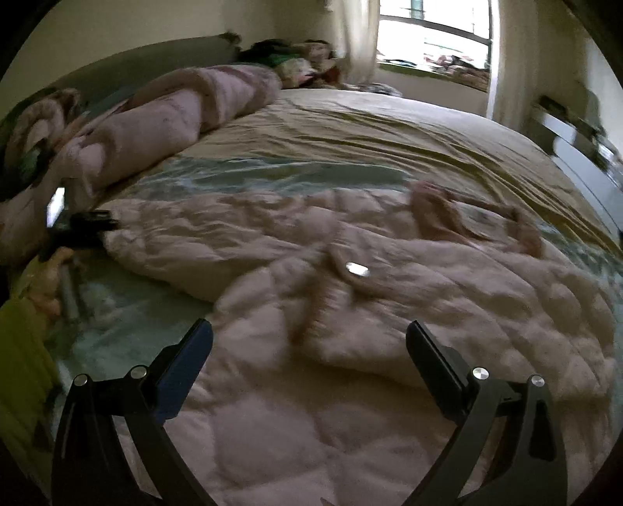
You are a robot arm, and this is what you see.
Could you estimate how far pixel (144, 190) is from the camera?
About 467 mm from the camera.
Depth of pixel (344, 119) from the viewer?
About 717 mm.
Compared with pixel (239, 431), is pixel (306, 169) farther from the camera? (yes/no)
yes
Guess how far pixel (433, 224) is from the lens.
Approximately 268 mm.
